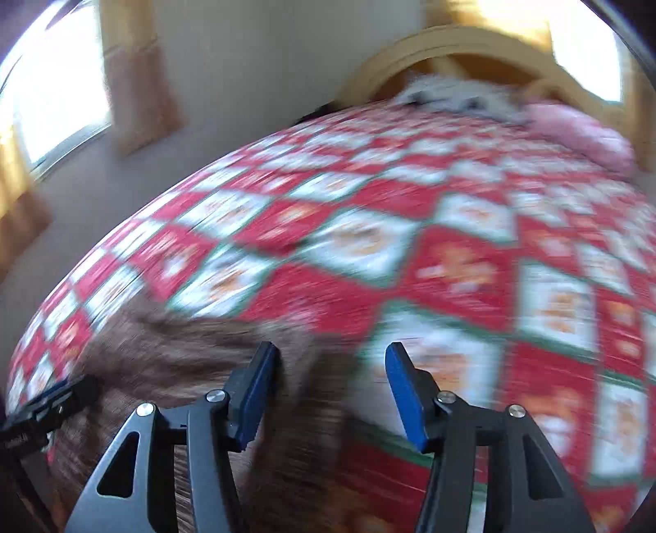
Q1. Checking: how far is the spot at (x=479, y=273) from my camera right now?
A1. Approx. 6.8 inches

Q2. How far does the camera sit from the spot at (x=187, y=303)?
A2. Approx. 7.9 inches

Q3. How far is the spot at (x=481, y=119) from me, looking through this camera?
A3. Approx. 27.8 inches

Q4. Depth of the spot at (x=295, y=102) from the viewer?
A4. Approx. 58.0 inches

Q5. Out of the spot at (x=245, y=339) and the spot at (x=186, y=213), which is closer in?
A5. The spot at (x=245, y=339)

